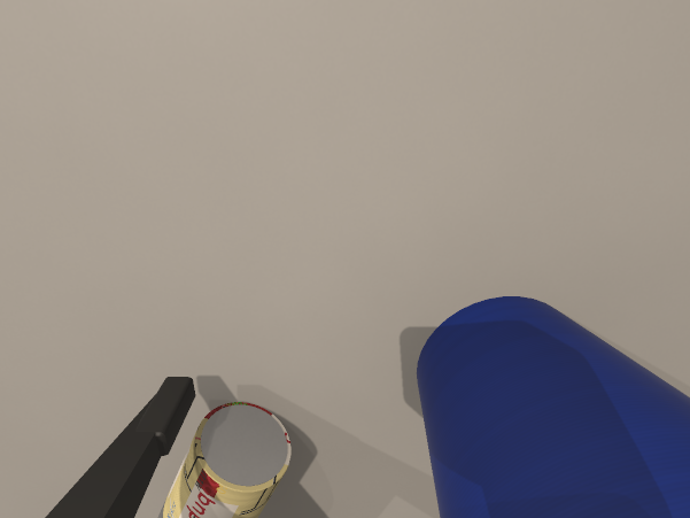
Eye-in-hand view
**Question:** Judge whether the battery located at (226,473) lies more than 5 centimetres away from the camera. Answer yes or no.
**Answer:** yes

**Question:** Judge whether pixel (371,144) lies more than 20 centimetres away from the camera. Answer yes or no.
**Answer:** no

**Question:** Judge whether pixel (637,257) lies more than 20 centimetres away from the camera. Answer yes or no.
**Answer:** no

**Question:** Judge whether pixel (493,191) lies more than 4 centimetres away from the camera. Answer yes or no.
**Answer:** yes

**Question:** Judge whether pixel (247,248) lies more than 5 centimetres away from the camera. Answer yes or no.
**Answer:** yes

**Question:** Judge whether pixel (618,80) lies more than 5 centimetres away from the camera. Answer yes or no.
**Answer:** yes

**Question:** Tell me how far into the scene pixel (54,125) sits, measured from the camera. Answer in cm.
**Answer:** about 7.4 centimetres

